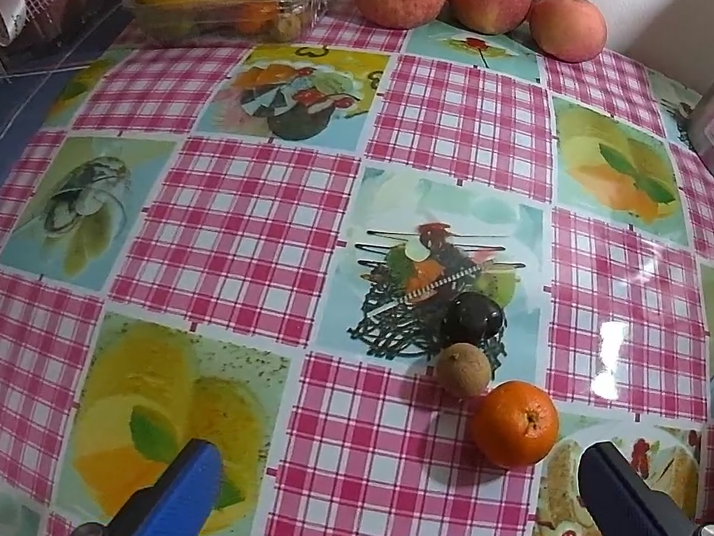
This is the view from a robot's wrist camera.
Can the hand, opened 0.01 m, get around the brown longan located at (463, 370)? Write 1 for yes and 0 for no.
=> 0
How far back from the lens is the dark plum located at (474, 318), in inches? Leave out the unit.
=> 8.0
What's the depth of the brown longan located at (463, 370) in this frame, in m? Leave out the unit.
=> 0.190
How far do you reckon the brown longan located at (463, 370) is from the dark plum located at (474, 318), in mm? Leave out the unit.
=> 28
